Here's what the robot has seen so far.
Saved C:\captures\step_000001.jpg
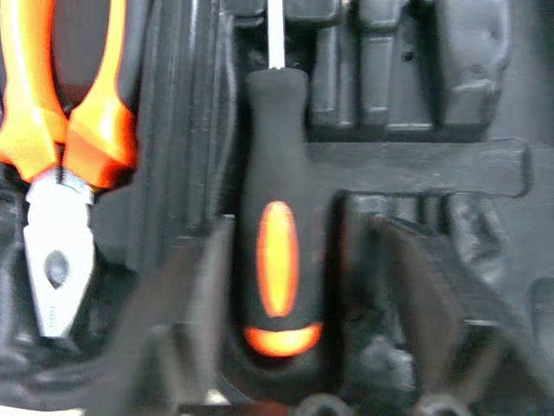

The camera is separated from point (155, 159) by 9.6cm.
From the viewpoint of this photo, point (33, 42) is 10.4cm away.
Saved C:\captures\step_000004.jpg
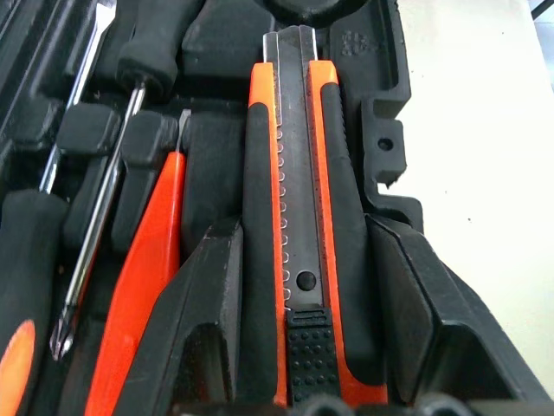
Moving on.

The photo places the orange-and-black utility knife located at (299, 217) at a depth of 9.2cm.
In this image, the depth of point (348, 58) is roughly 12.5cm.
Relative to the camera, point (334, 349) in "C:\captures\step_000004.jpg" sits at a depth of 7.5cm.
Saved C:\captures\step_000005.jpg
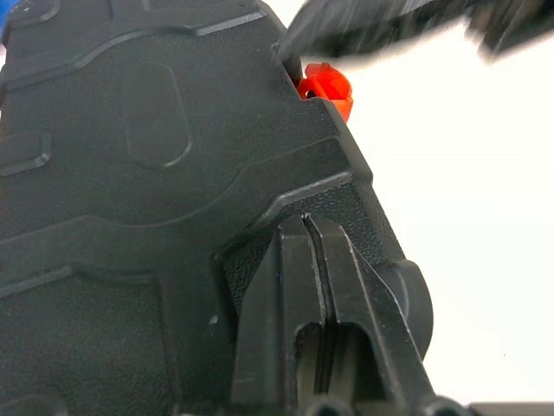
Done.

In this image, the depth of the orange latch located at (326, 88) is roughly 14.9cm.
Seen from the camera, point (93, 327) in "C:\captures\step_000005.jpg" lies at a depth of 9.6cm.
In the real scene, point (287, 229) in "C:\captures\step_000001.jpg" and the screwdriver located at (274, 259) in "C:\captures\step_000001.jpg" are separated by 0.9cm, point to point.
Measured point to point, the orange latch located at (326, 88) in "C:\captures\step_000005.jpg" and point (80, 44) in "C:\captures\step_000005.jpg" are 12.5cm apart.
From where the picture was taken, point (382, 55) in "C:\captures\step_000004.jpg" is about 12.3cm away.
